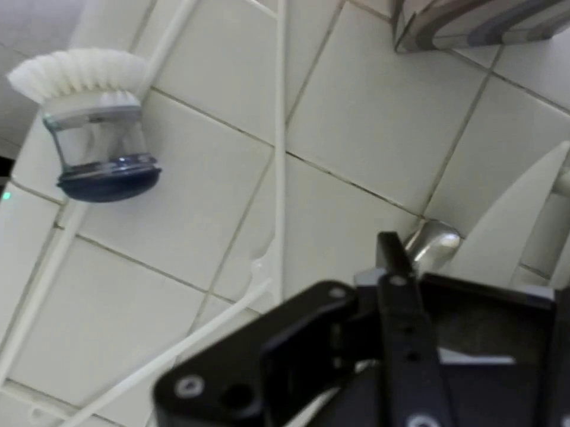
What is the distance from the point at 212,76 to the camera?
0.970ft

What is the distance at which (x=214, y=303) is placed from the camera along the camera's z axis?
1.012 feet

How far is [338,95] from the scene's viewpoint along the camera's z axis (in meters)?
0.296

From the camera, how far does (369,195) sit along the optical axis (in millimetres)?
302

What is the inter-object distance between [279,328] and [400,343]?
29 mm

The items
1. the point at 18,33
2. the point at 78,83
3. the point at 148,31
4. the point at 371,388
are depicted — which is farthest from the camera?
the point at 18,33

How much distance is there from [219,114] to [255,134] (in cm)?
2.7

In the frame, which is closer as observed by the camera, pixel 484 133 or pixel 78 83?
pixel 78 83

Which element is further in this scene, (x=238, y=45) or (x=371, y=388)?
(x=238, y=45)

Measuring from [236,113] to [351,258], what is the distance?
0.128 m

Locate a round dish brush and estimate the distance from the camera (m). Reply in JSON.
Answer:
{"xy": [104, 142], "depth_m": 0.256}

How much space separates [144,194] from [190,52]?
100 millimetres

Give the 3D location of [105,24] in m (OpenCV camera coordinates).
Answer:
(-0.116, -0.123, 0.294)

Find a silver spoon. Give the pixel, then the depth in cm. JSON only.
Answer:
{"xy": [432, 239], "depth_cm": 27.6}

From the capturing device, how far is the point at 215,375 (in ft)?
0.298

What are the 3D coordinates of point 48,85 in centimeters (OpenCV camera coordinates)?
(-12.4, -6.8, 24.1)

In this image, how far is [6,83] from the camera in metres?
1.191

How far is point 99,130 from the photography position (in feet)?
0.837

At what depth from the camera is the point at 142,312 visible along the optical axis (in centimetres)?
30.9
